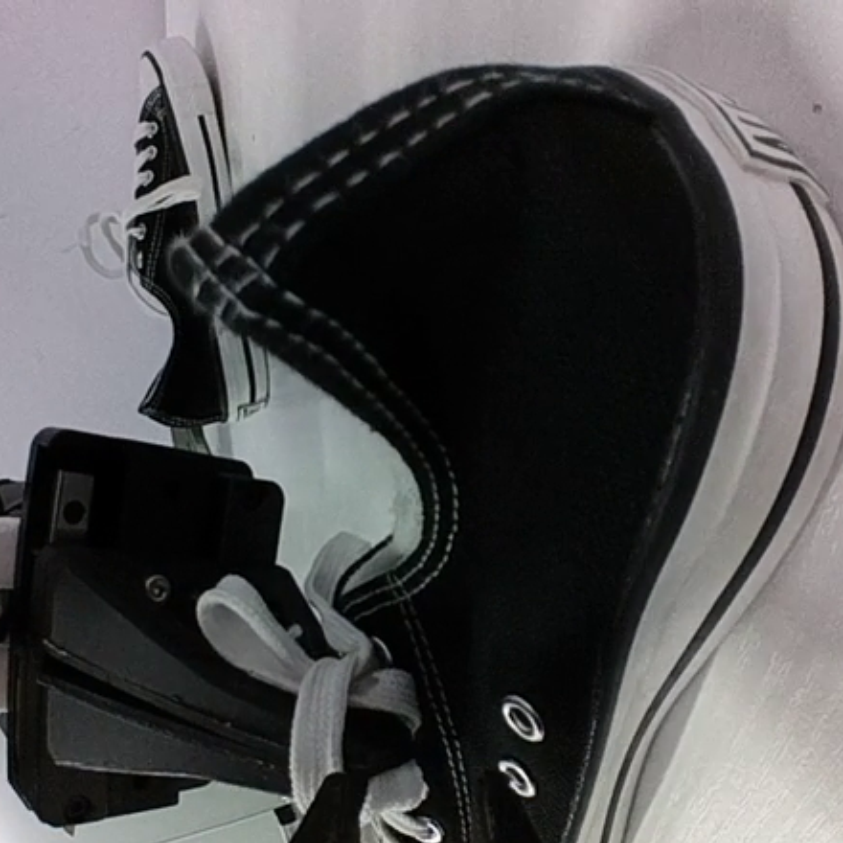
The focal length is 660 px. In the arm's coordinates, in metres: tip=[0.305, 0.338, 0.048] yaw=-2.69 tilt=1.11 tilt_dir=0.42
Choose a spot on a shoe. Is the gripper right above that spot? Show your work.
Shoe: at (569, 282)
Where the gripper would land: (518, 753)
Error right in the picture ≈ 0.007 m
Error up in the picture ≈ 0.076 m
Picture right, in the arm's axes = (cos(yaw), sin(yaw)) = (cos(-2.69), sin(-2.69)) = (-0.900, -0.436)
Picture up, in the arm's axes = (-sin(yaw), cos(yaw)) = (0.436, -0.900)
Move = error right × picture right + error up × picture up = 0.007 × (-0.900, -0.436) + 0.076 × (0.436, -0.900) = (0.027, -0.071) m
Goal = tip + move = (0.305, 0.338) + (0.027, -0.071) = (0.332, 0.267) m
Distance to move = √(0.027² + (-0.071)²) = 0.076 m
Lined up (within 0.02 m)? 0.076 ≥ 0.02, so no
